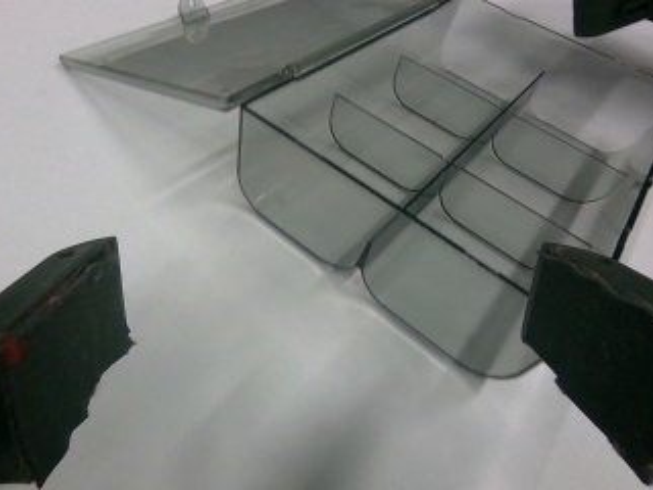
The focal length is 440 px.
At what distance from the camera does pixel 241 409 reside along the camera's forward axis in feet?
0.429

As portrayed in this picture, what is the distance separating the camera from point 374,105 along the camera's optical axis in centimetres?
24.3

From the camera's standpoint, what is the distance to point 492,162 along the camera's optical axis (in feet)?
0.764

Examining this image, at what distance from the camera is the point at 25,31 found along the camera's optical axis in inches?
8.93

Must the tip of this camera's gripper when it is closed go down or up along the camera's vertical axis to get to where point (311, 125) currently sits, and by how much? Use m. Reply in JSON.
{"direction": "up", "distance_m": 0.062}

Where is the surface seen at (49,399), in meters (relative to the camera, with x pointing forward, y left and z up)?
(0.062, 0.041, -0.023)

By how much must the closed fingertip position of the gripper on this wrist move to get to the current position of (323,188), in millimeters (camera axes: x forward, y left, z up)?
(33, 0, 26)

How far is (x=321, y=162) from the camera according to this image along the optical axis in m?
0.140

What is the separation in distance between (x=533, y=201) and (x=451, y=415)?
12.2 cm

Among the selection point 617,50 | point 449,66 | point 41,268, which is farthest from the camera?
point 617,50

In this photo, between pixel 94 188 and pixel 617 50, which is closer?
pixel 94 188

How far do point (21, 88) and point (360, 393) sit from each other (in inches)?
8.10

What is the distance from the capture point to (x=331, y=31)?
294 millimetres

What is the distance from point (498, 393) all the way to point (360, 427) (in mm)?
51

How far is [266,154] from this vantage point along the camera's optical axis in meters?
0.153

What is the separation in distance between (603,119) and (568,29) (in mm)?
176

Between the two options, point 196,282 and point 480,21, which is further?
point 480,21

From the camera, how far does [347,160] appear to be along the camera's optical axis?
0.694ft

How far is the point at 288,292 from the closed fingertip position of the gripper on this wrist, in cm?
4.9

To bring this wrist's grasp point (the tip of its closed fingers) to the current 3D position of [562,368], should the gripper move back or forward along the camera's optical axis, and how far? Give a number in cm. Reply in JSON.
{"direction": "back", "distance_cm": 2.7}

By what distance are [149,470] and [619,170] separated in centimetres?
25.4

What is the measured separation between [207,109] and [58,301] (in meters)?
0.171

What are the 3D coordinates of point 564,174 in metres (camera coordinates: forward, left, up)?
(0.239, -0.121, 0.036)

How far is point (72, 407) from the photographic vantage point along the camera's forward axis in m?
0.068

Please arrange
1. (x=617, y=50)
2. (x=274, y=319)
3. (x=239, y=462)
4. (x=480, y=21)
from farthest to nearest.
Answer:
(x=617, y=50), (x=480, y=21), (x=274, y=319), (x=239, y=462)

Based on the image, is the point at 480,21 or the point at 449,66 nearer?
the point at 480,21

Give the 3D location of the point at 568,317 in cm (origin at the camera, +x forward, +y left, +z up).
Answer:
(8.5, -4.4, -1.3)
